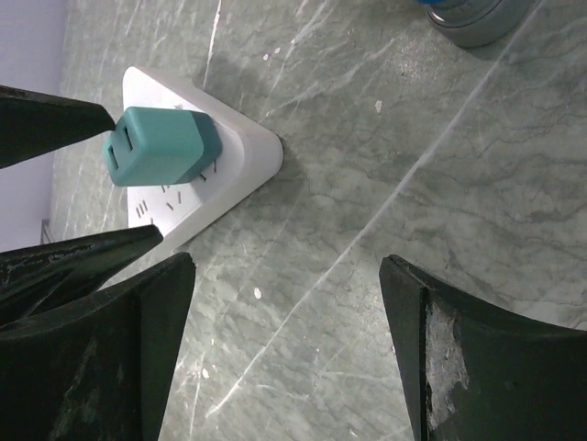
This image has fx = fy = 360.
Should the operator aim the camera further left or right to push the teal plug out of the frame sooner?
Right.
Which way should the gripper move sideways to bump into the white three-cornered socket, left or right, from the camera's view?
Left.
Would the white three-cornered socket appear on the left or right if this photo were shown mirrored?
Right.
